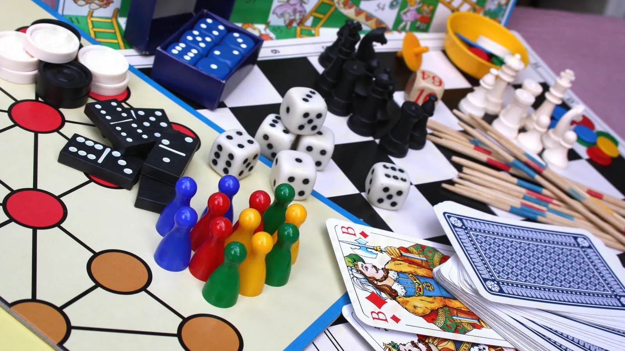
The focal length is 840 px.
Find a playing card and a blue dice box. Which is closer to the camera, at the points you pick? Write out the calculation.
Playing card: at (402, 285), depth ≈ 37.2 cm
Blue dice box: at (197, 76), depth ≈ 41.9 cm
Compare the depths: 37.2 < 41.9
Closer to the camera: playing card
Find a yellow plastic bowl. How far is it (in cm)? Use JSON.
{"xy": [472, 34], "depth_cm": 58.0}
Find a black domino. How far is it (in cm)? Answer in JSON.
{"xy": [100, 161], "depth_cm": 35.7}
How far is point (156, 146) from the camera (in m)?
0.36
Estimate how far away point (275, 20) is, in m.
0.51
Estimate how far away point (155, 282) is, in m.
0.33
